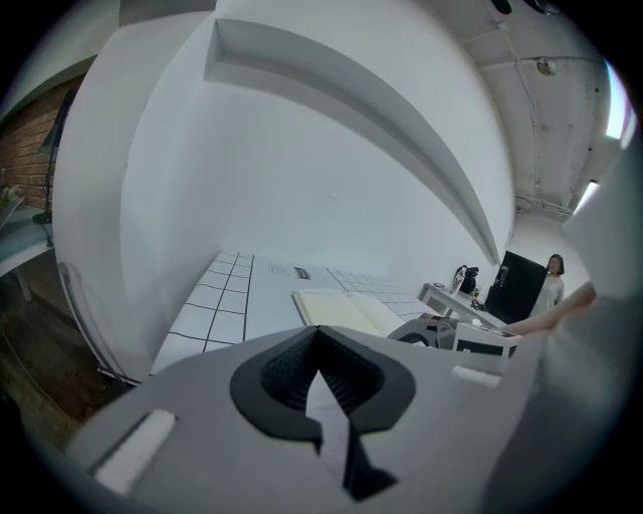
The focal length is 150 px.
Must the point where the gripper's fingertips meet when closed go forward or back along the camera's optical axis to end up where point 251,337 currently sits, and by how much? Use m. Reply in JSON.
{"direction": "forward", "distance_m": 0.093}

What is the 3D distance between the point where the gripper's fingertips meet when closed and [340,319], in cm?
23.1

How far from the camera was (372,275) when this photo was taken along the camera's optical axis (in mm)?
764

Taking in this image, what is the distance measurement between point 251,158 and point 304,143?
0.19 meters

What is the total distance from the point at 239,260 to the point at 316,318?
30.8 centimetres

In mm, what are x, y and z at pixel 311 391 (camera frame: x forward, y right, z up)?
(152, -11, -170)

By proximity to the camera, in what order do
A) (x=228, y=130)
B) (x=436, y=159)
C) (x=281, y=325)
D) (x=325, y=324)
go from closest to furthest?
1. (x=281, y=325)
2. (x=325, y=324)
3. (x=228, y=130)
4. (x=436, y=159)

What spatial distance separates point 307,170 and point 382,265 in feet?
1.95

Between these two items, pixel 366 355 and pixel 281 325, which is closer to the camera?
pixel 366 355

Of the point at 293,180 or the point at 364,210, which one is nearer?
the point at 293,180

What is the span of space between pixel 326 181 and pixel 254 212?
27.8 centimetres

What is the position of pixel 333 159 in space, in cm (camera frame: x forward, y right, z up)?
(50.4, 4.4, 35.6)

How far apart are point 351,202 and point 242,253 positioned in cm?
46.1

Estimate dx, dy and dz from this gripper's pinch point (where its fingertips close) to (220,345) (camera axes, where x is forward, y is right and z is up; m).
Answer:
(0.058, -0.146, -0.071)

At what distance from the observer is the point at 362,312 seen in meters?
0.36

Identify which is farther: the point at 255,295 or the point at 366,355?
the point at 255,295

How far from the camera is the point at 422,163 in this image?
0.66 meters

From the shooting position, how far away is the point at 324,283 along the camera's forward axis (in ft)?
1.60

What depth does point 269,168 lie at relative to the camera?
1.456 ft

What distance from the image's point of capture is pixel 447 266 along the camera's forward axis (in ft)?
3.75

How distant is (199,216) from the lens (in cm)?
41.0

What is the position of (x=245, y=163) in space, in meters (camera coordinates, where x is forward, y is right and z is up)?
(0.410, -0.240, 0.295)

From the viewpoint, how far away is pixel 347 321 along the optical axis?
0.32m

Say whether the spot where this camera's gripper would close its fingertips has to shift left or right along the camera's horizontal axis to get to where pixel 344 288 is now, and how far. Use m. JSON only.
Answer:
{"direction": "right", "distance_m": 0.070}

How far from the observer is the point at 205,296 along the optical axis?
9.53 inches

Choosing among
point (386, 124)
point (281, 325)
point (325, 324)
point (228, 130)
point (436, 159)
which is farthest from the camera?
point (436, 159)

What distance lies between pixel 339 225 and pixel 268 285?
374 mm
